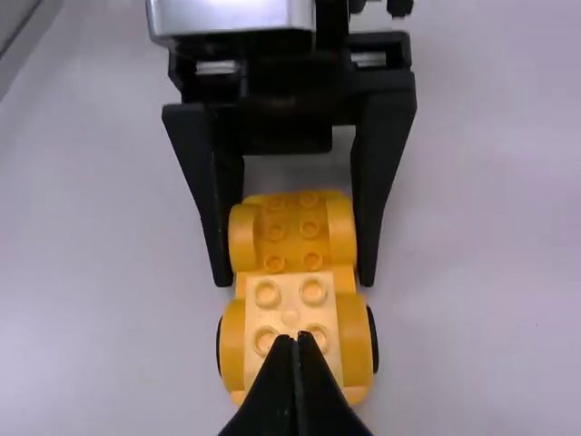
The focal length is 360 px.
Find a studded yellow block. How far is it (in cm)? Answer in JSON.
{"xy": [293, 245], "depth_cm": 15.1}
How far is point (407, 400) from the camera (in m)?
0.14
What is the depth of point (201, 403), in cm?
15.0
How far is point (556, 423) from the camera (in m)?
0.13
